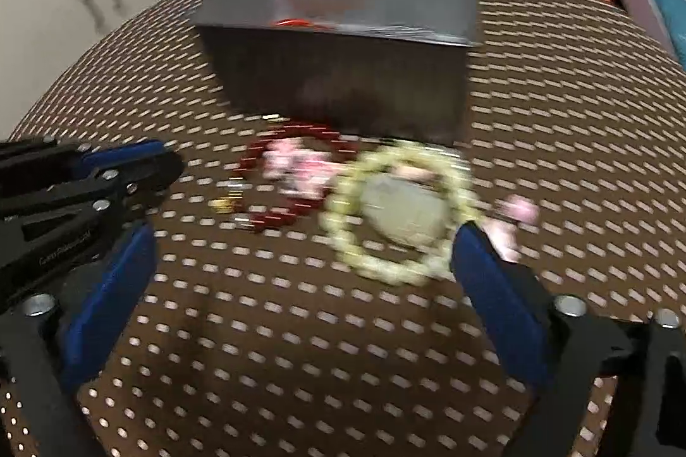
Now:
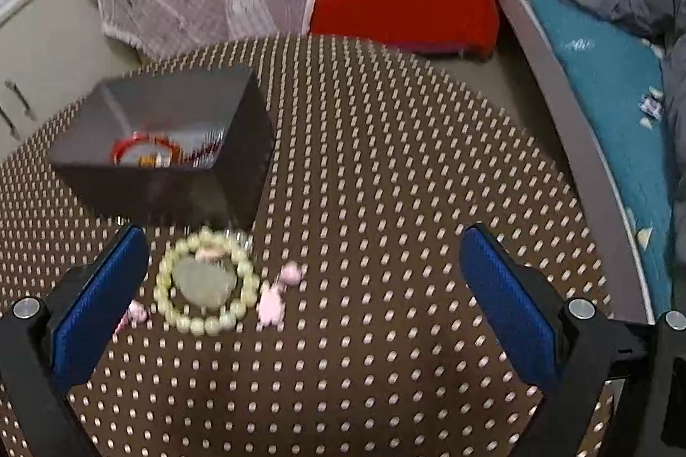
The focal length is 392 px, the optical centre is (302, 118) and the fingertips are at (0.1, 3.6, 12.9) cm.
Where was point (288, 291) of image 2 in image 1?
[520, 232]
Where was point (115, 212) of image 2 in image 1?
[264, 105]
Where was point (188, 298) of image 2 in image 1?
[380, 229]
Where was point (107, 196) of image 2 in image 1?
[262, 78]
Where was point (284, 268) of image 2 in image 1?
[510, 203]
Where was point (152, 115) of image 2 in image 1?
out of view
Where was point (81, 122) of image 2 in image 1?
out of view
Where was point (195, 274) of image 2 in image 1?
[392, 196]
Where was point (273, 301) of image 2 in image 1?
[504, 241]
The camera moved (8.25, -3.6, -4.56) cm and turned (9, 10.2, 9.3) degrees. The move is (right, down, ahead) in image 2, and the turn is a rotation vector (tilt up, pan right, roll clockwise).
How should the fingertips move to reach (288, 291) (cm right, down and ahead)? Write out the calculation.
Match in image 1: (520, 232)
Lens distortion: too large to triangulate
Estimated depth: about 20.9 cm
Right of the camera: about -0.8 cm
Down from the camera: about 9.9 cm
Offset = (right, down, depth) - fingertips = (-0.8, 9.9, 20.9) - (0.1, 3.6, 12.9) = (-0.9, 6.3, 8.0) cm
Between the fingers? no
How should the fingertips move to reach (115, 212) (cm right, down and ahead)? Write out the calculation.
Match in image 1: (264, 105)
Lens distortion: too large to triangulate
Estimated depth: about 26.0 cm
Right of the camera: about -13.9 cm
Down from the camera: about 6.9 cm
Offset = (right, down, depth) - fingertips = (-13.9, 6.9, 26.0) - (0.1, 3.6, 12.9) = (-14.0, 3.3, 13.1) cm
Between the fingers? no
